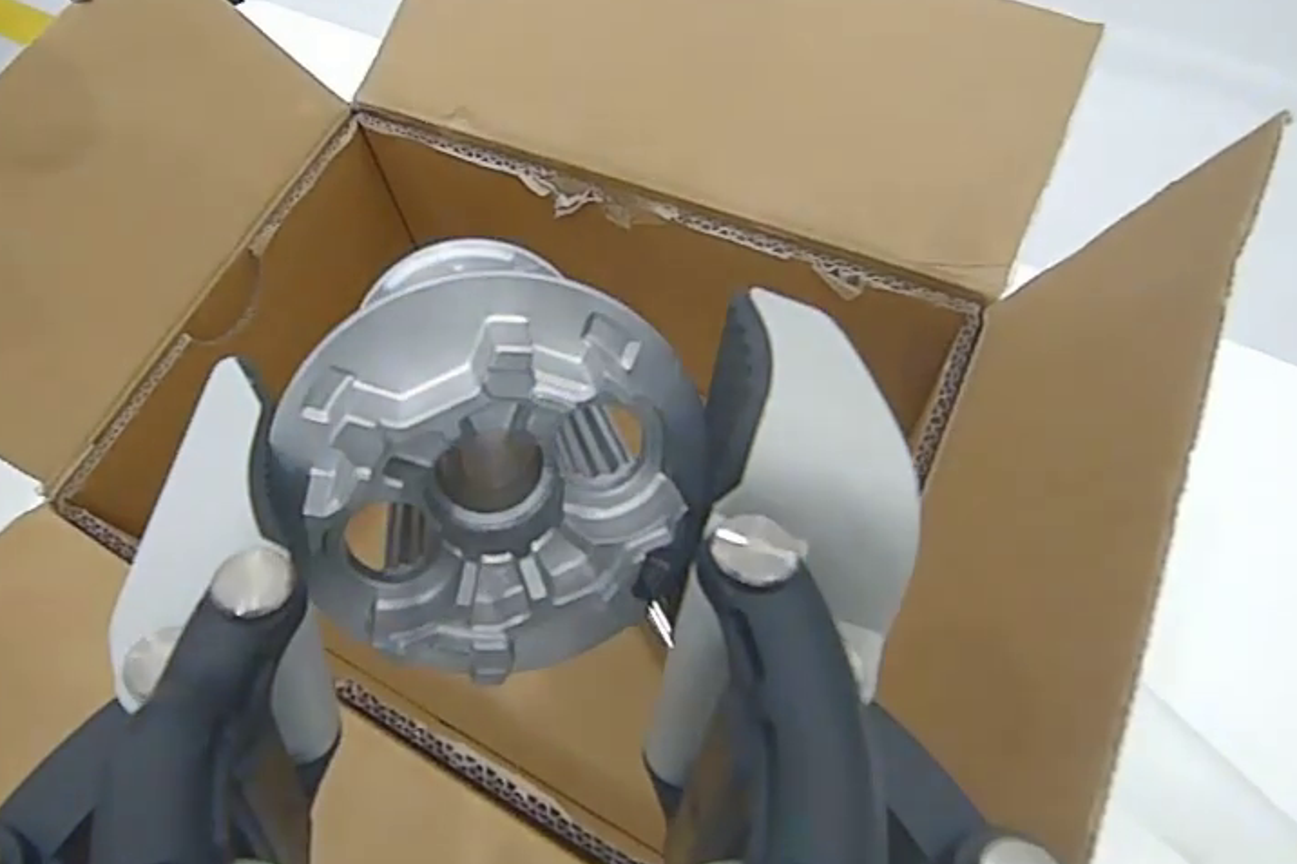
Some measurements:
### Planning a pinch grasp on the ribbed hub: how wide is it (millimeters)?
48

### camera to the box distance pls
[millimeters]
356

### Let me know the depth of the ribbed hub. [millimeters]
109

